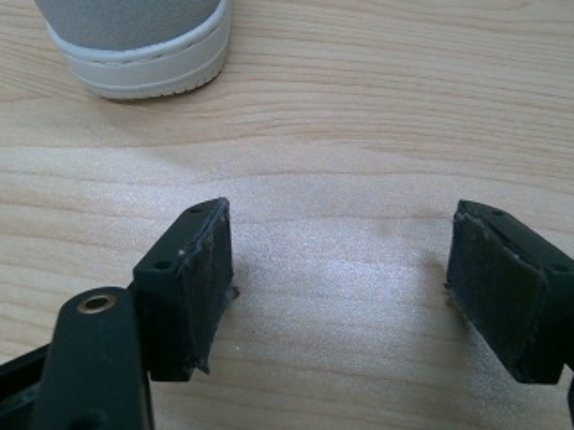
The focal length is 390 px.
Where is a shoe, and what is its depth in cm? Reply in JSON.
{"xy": [142, 47], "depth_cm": 11.8}
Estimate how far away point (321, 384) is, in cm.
9.6
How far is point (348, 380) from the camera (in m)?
0.096
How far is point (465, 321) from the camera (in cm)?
10.3
